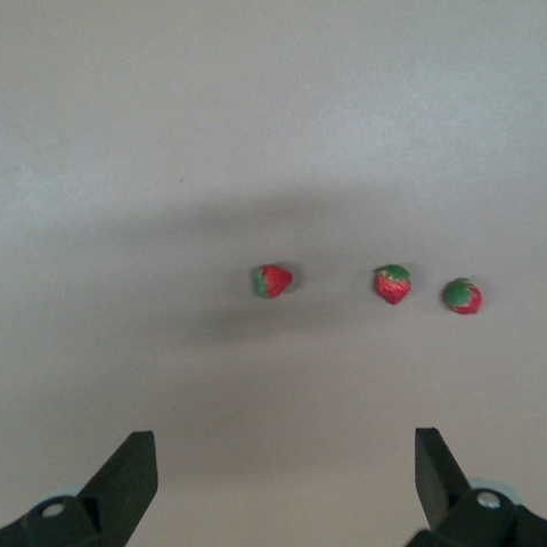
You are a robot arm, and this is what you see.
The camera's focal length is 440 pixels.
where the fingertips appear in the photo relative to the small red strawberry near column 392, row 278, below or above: Below.
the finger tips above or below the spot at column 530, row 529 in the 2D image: Above.
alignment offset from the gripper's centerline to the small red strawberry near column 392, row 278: Right 0.083 m, then up 0.029 m.
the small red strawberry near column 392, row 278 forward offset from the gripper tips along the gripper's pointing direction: 0.241 m.
